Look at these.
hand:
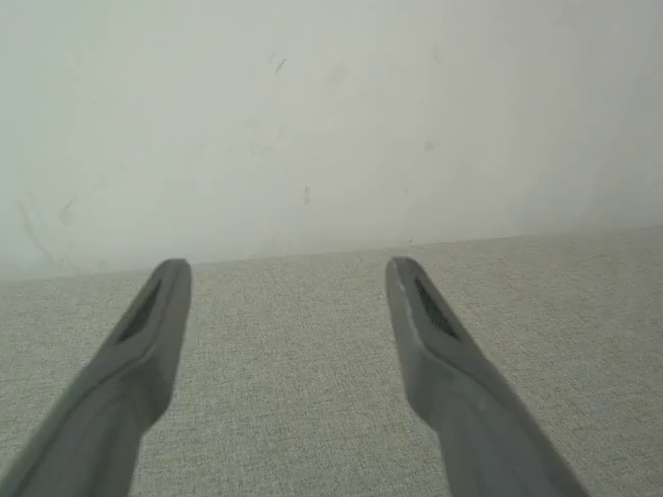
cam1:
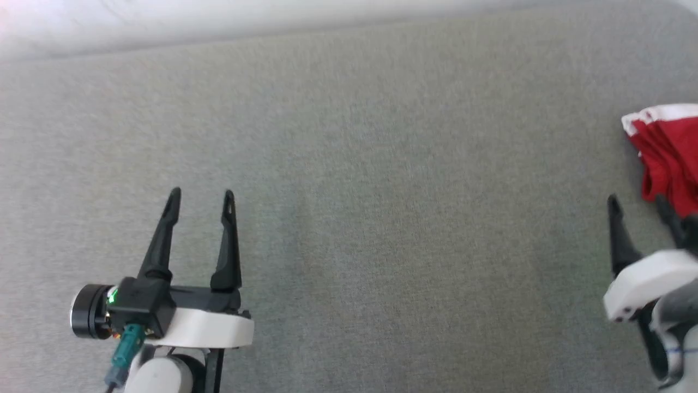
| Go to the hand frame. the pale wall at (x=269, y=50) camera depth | 43.2cm. |
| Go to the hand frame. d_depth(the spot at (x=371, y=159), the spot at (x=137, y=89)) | 8.5cm. |
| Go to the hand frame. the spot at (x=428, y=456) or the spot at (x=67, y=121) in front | The spot at (x=428, y=456). |
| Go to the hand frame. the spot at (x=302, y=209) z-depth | 52.2cm. |
